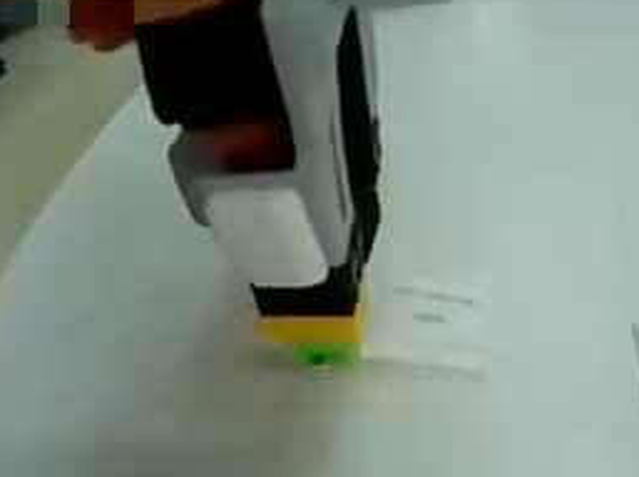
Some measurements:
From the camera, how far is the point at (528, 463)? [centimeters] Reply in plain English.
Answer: From where the picture was taken, the point at (528, 463) is about 14.8 cm away.
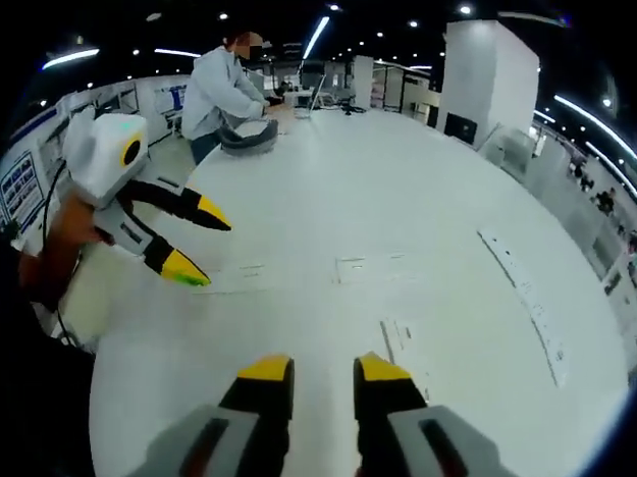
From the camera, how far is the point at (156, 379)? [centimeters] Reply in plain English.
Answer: From where the picture was taken, the point at (156, 379) is about 12.4 cm away.
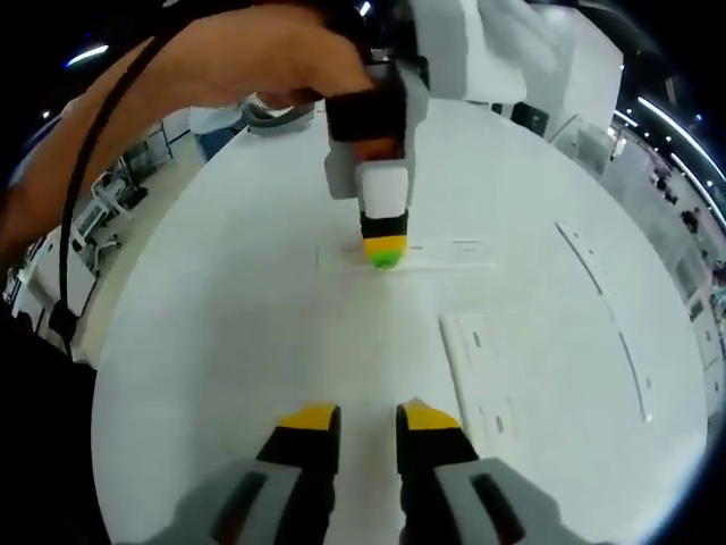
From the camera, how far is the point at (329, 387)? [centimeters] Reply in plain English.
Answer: From where the picture was taken, the point at (329, 387) is about 13.2 cm away.
